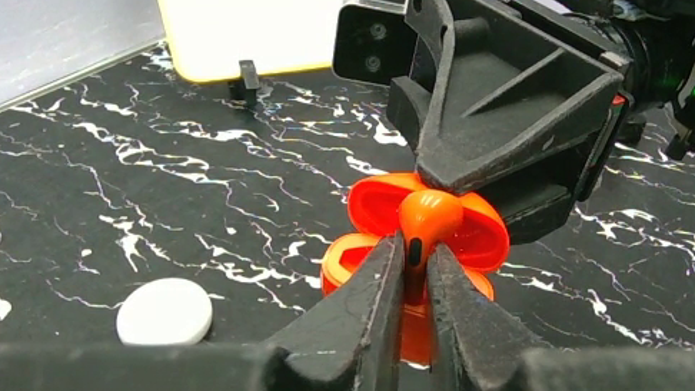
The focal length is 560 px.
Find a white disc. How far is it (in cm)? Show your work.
Position in the image: (168, 311)
Edges: (119, 311), (212, 311)
Size in the image = 212 − 119 = 93 px
Actual size ≈ 4.9 cm
Depth = focal length × actual size / size in the image = 560 × 4.9 / 93 = 29.5 cm
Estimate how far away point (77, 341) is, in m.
0.31
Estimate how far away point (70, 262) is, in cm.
35.2
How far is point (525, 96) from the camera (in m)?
0.20
